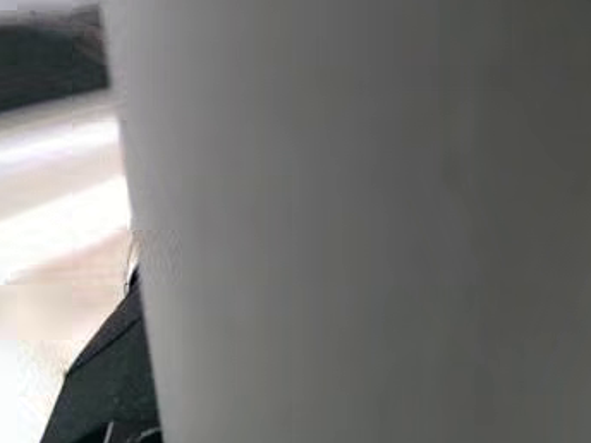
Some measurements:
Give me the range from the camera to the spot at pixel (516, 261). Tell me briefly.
Depth: 2.1 inches.
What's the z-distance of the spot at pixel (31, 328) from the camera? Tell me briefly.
Roughly 13.3 inches.
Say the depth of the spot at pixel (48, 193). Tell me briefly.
It's 16.0 inches away.
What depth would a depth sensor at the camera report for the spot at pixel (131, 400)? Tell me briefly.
Looks like 2.8 inches.
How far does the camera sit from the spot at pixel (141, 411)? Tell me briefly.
It's about 2.7 inches away.
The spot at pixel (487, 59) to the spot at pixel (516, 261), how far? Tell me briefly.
roughly 0.6 inches
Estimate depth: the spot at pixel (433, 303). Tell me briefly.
2.1 inches or so.
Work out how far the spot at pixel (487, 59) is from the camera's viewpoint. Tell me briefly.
I'd estimate 1.9 inches.
